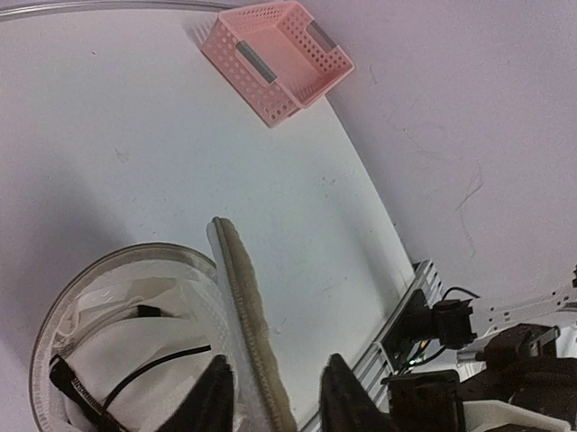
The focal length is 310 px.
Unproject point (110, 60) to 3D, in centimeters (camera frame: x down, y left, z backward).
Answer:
(-21.1, 23.9, -35.0)

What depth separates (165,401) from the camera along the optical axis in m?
0.196

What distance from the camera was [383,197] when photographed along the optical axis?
693mm

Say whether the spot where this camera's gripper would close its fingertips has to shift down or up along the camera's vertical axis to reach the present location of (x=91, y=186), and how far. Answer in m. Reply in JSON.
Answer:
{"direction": "up", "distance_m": 0.080}

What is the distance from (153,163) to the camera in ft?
1.162

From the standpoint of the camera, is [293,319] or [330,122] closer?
[293,319]

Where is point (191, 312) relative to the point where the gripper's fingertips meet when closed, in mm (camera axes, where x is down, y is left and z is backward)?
(25, 68, -128)

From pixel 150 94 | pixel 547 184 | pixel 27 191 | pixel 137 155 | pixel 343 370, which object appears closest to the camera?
pixel 343 370

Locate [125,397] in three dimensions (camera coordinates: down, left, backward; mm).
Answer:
(142, 118, -184)

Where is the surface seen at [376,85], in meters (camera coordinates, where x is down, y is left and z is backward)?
(-0.276, -0.210, -0.618)

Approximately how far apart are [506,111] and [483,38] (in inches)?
5.86

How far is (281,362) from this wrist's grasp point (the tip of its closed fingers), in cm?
31.8

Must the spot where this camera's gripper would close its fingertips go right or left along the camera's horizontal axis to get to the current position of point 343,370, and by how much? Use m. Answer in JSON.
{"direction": "right", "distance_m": 0.019}

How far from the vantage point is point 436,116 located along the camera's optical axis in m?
0.560

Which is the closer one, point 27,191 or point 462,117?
point 27,191

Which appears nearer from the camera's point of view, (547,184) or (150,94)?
(150,94)

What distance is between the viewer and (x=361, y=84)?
638 millimetres

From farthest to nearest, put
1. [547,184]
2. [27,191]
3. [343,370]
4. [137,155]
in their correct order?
1. [547,184]
2. [137,155]
3. [27,191]
4. [343,370]

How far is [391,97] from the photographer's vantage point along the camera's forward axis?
1.991 ft

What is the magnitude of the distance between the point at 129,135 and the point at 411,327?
0.570m

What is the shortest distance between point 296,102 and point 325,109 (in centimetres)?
22.2

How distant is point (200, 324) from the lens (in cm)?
22.3

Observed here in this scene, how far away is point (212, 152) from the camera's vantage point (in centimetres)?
41.6

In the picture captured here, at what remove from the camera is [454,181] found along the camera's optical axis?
0.582 metres

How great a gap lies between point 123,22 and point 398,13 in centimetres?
52.9

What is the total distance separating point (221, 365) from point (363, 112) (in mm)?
670

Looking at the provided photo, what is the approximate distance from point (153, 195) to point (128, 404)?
232mm
